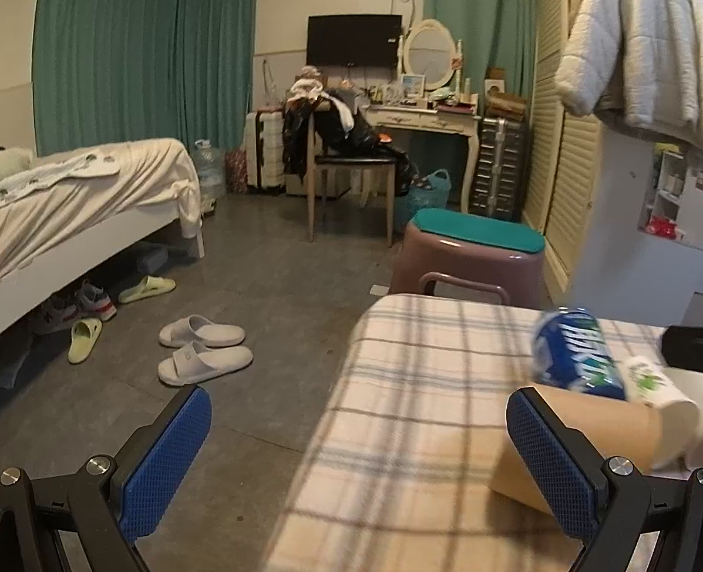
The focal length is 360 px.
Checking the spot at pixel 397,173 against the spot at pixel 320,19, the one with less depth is the spot at pixel 397,173.
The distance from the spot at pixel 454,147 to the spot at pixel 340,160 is 3.2 ft.
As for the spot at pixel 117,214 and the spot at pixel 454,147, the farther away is the spot at pixel 454,147.
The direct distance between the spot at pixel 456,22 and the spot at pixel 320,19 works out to 3.4 ft.
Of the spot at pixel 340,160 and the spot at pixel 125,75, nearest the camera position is the spot at pixel 340,160.
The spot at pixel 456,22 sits 6.6 ft from the camera.
